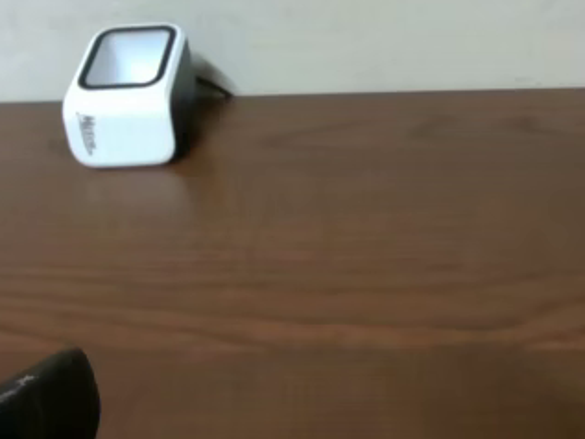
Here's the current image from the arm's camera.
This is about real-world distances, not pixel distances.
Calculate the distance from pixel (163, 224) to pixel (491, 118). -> 293 mm
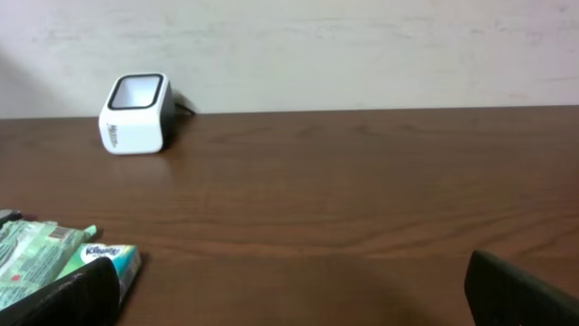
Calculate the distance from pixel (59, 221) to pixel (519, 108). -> 695 mm
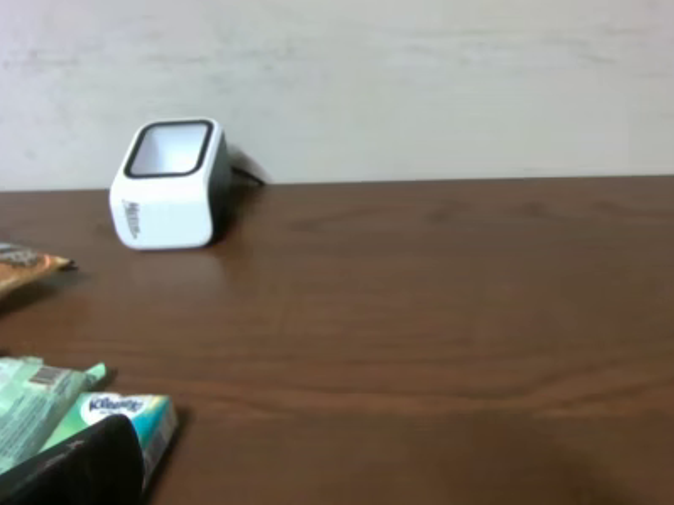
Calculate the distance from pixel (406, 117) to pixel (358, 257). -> 178 mm
